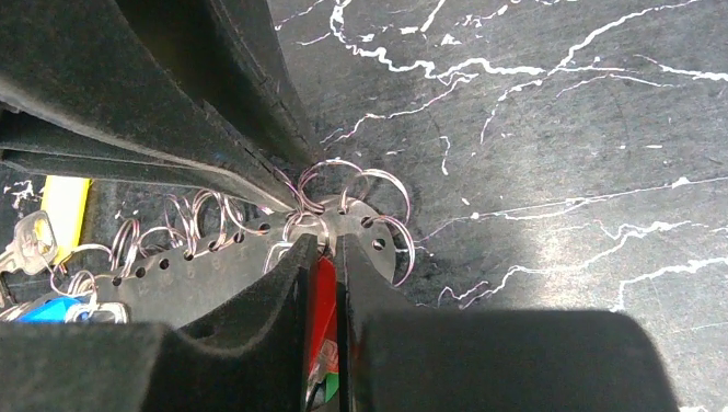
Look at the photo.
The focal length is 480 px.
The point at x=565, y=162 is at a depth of 14.8 centimeters.
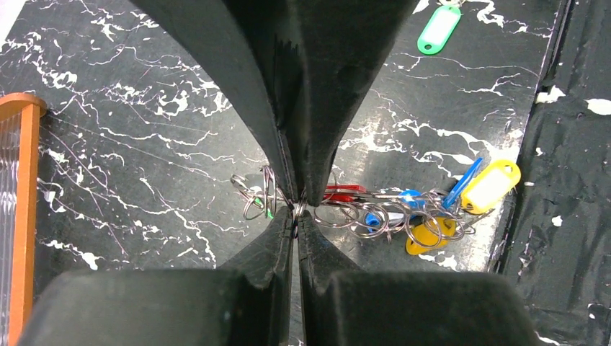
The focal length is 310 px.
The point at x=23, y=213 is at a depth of 33.6 centimeters.
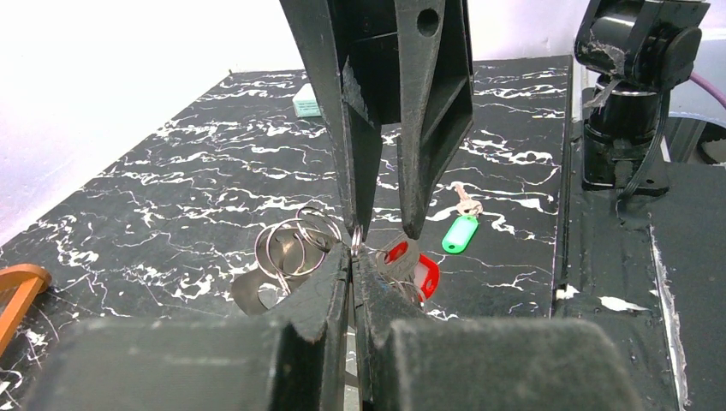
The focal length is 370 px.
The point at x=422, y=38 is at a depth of 13.5 centimeters.
